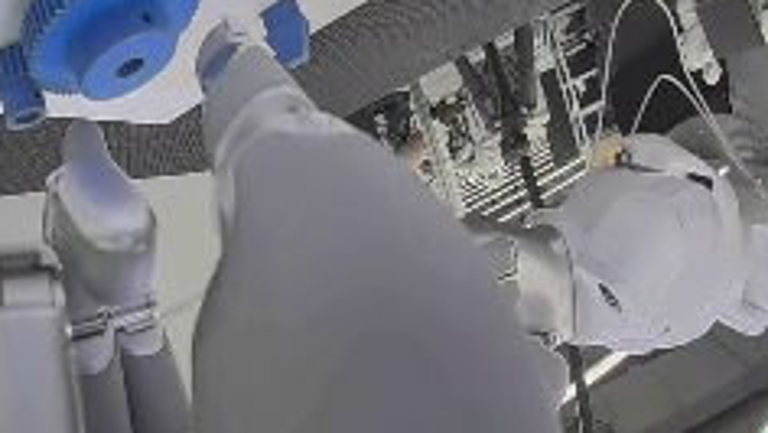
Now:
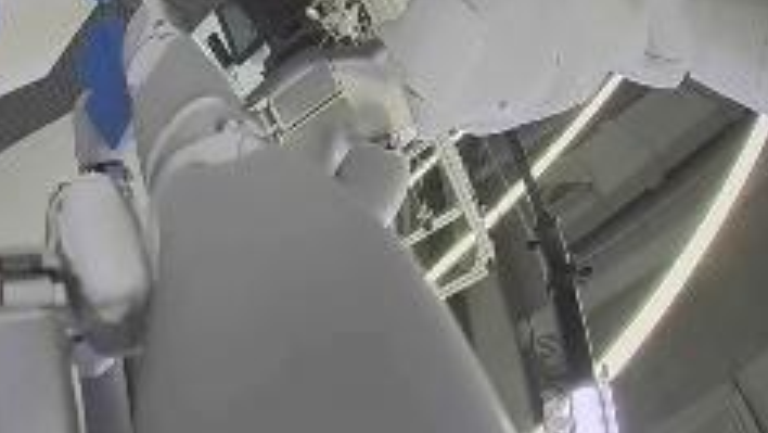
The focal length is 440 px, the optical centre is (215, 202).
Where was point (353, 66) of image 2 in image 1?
[528, 247]
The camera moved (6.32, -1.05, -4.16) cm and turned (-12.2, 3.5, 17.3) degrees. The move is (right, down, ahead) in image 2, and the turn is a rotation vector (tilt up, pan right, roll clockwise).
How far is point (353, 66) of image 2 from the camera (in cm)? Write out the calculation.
In image 1: (528, 247)
Lens distortion: too large to triangulate
Depth by eye: about 23.7 cm
